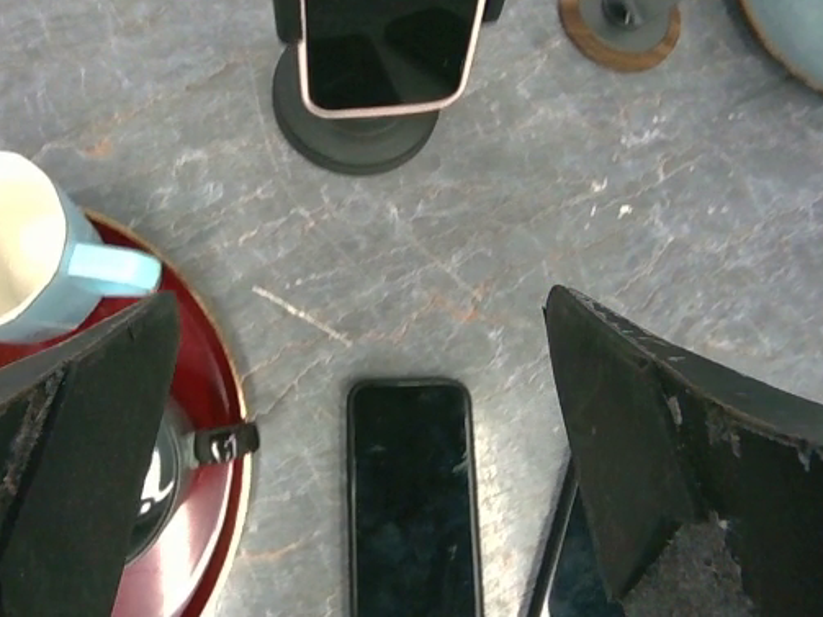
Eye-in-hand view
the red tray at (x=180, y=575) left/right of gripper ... left
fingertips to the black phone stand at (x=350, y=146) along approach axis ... 22 centimetres
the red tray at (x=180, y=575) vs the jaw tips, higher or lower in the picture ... lower
